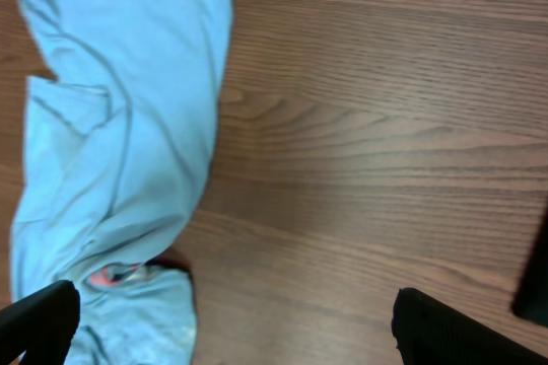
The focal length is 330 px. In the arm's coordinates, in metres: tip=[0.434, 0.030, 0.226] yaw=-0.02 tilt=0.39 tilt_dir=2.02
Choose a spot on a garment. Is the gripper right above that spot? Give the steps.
Garment: pixel (119, 140)
Where the gripper would land: (280, 192)
Gap right in the image ≈ -0.159 m
Gap up in the image ≈ 0.048 m
Image right, in the arm's axes = (cos(yaw), sin(yaw)) = (cos(-0.02), sin(-0.02)) = (1.000, -0.020)
Image up, in the arm's axes = (-sin(yaw), cos(yaw)) = (0.020, 1.000)
Move = gap right * image right + gap up * image up = -0.159 * (1.000, -0.020) + 0.048 * (0.020, 1.000) = (-0.158, 0.051) m
New position = tip + move = (0.434, 0.030) + (-0.158, 0.051) = (0.276, 0.081) m
Length of the move = sqrt((-0.158)^2 + 0.051^2) = 0.166 m
Lined up (within 0.02 m)? 0.166 >= 0.02, so no
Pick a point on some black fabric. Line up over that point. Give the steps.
Black fabric: pixel (538, 299)
Where the gripper would land: (280, 192)
Gap right in the image ≈ 0.223 m
Gap up in the image ≈ -0.083 m
Image right, in the arm's axes = (cos(yaw), sin(yaw)) = (cos(-0.02), sin(-0.02)) = (1.000, -0.020)
Image up, in the arm's axes = (-sin(yaw), cos(yaw)) = (0.020, 1.000)
Move = gap right * image right + gap up * image up = 0.223 * (1.000, -0.020) + (-0.083) * (0.020, 1.000) = (0.221, -0.087) m
New position = tip + move = (0.434, 0.030) + (0.221, -0.087) = (0.655, -0.057) m
Length of the move = sqrt(0.221^2 + (-0.087)^2) = 0.238 m
Lined up before the move (within 0.02 m)? 0.238 >= 0.02, so no
